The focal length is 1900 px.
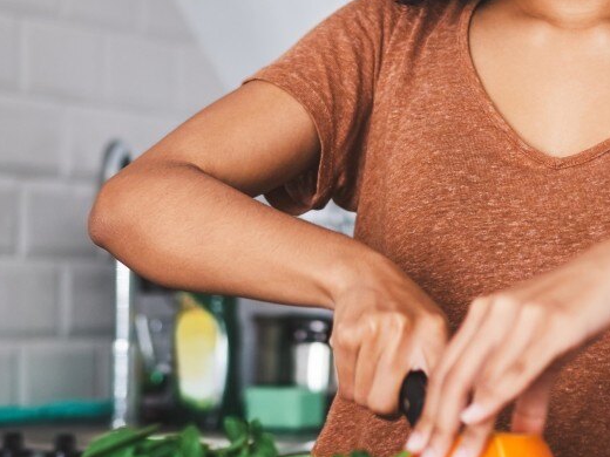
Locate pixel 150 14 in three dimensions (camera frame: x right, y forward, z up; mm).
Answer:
(-236, 2897, 328)

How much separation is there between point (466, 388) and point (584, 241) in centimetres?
45

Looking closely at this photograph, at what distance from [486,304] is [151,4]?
6.39 feet

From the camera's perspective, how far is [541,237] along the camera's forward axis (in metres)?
1.46

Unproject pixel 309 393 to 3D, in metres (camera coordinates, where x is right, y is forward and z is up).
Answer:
(0.01, 2.66, -0.23)

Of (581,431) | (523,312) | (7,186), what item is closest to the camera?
(523,312)

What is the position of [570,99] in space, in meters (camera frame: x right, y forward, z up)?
(0.21, 1.51, 0.10)

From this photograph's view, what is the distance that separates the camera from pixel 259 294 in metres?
1.35

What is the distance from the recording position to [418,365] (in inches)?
44.4

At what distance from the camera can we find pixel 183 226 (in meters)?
1.39

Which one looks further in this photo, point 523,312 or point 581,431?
point 581,431

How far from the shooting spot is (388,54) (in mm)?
1586

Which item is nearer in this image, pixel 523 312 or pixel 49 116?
pixel 523 312

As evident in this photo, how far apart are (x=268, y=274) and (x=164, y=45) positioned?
1.65 meters

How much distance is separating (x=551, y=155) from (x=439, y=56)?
14 centimetres

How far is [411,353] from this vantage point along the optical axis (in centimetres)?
113

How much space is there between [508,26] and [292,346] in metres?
1.18

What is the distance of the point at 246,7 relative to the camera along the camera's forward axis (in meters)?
2.96

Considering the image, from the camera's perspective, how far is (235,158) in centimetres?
149

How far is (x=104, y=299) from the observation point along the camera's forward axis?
283cm

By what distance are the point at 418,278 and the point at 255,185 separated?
15 cm

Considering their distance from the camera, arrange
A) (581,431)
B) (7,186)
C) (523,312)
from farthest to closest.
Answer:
1. (7,186)
2. (581,431)
3. (523,312)
